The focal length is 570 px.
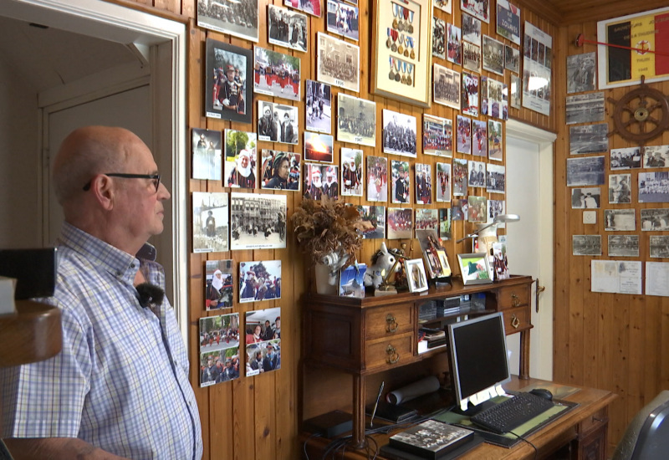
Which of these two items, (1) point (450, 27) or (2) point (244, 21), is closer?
(2) point (244, 21)

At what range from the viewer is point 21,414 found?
3.45 feet

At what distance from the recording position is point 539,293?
432 cm

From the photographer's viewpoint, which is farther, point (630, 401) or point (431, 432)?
point (630, 401)

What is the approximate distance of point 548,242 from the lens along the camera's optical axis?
4297 millimetres

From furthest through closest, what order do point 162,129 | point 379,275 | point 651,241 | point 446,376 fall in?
1. point 651,241
2. point 446,376
3. point 379,275
4. point 162,129

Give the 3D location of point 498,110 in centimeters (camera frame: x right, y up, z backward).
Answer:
(101, 73, -352)

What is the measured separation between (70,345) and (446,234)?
2.25 meters

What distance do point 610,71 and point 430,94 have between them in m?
1.87

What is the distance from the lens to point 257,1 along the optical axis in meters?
2.10

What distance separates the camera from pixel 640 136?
3908 millimetres

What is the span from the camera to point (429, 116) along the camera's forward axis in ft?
9.66

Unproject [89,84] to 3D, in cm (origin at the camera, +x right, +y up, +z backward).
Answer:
(-99, 59, -232)

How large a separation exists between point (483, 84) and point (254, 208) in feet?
6.29

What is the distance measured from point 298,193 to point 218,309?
1.85ft

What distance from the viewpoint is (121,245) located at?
1.38 meters

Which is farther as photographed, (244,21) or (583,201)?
(583,201)

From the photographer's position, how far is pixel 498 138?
11.6 ft

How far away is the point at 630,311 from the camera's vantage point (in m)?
3.96

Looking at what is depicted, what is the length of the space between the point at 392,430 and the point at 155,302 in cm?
130

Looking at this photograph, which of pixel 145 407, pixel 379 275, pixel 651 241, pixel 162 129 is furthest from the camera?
pixel 651 241

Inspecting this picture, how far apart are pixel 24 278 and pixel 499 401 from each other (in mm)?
2490

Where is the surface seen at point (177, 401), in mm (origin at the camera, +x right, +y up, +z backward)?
(-373, -408, -1364)
